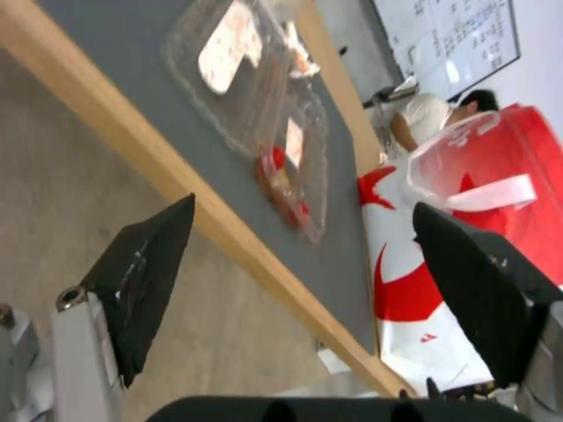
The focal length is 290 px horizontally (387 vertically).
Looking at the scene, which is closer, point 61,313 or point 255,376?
point 61,313

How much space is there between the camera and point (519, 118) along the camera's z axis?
14.27 inches

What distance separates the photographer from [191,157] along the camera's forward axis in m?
0.225

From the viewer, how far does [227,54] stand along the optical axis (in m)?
0.296

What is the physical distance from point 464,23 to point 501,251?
3.298 m

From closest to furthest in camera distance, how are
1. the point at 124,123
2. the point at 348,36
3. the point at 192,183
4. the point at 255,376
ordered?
the point at 124,123 → the point at 192,183 → the point at 255,376 → the point at 348,36

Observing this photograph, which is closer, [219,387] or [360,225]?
[360,225]

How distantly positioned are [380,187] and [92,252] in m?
0.810

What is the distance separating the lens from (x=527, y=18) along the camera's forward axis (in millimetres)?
2437

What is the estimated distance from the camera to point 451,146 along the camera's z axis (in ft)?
1.432

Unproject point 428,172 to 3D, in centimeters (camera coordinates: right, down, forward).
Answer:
(23.7, -4.9, 45.4)

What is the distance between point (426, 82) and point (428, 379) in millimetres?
3269

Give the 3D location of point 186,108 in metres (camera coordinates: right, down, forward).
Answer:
(-0.077, -0.064, 0.233)

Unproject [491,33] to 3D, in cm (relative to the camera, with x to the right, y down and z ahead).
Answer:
(196.3, -125.4, 263.0)

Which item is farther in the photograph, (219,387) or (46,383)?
(219,387)

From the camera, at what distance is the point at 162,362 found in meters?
0.886

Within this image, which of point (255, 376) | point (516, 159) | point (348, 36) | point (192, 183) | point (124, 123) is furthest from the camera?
point (348, 36)

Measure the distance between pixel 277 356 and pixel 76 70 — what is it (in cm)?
131.7

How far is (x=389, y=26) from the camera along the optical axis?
276.7cm

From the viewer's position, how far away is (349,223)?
48.3 centimetres

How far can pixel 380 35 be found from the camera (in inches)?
119.67

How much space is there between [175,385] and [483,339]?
3.236 ft

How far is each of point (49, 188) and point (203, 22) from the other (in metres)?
0.769
